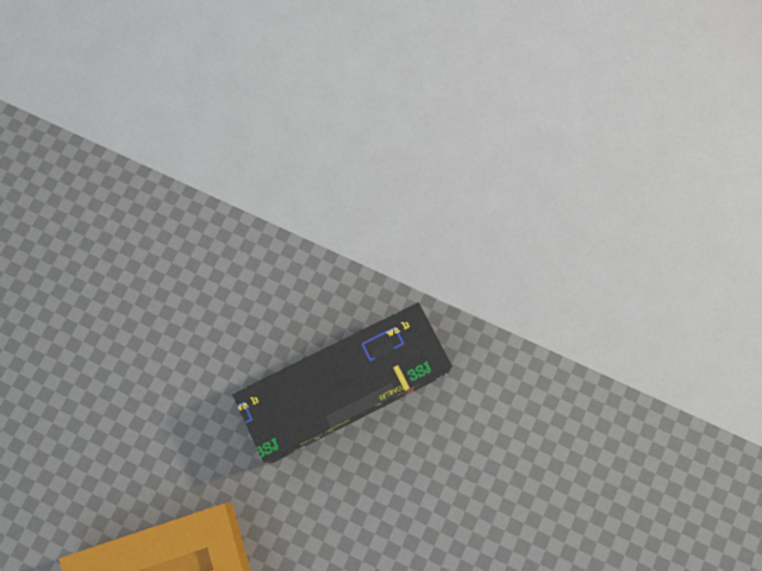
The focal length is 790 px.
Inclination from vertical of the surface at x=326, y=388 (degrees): 90
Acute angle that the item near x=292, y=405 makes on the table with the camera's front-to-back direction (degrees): 65
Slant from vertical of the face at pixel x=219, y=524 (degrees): 90
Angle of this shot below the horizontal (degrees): 76
